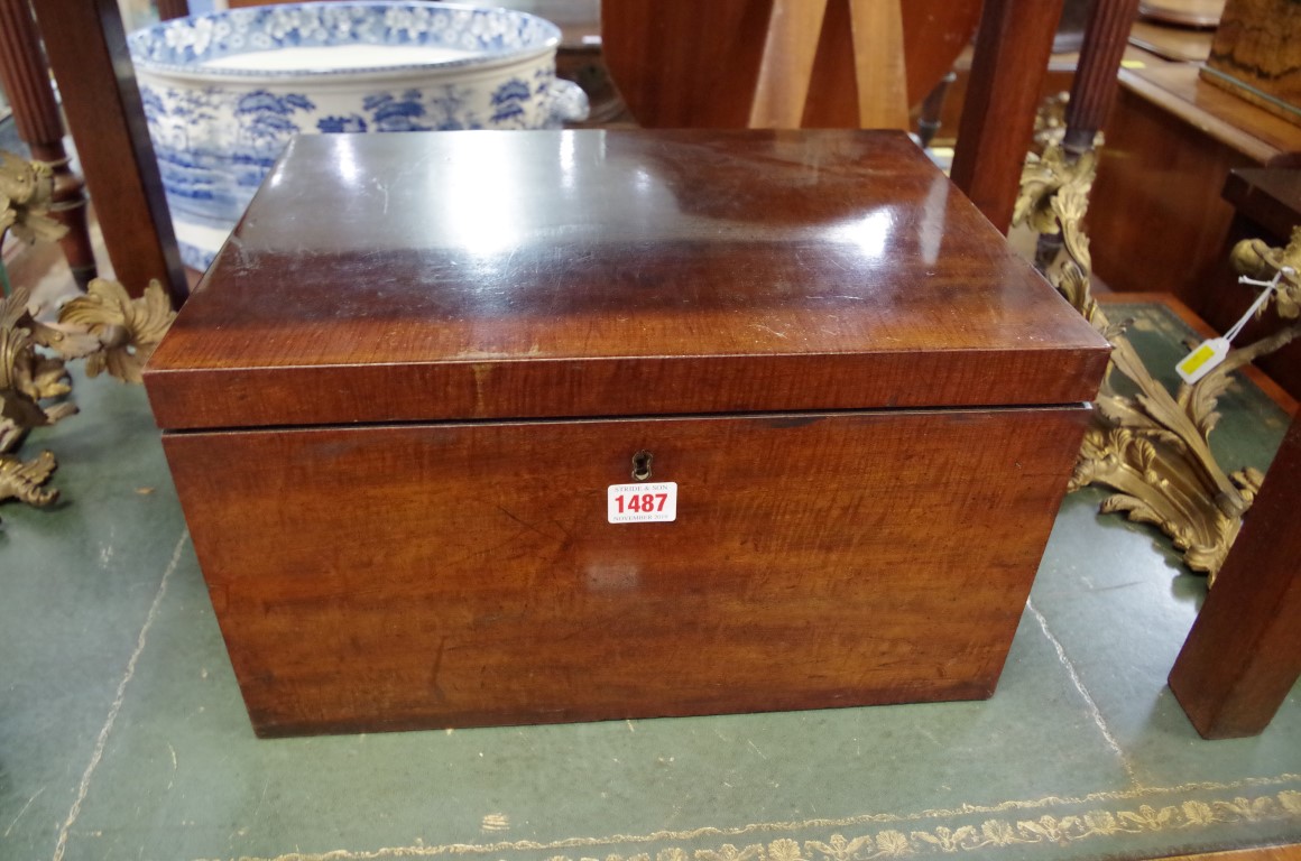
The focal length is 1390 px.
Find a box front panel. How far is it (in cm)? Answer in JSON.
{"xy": [627, 598], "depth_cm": 69.5}
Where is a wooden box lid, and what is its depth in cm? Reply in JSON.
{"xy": [615, 286], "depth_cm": 67.3}
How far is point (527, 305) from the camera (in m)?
0.652
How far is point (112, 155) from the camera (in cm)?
93.0
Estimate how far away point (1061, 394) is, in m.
0.645
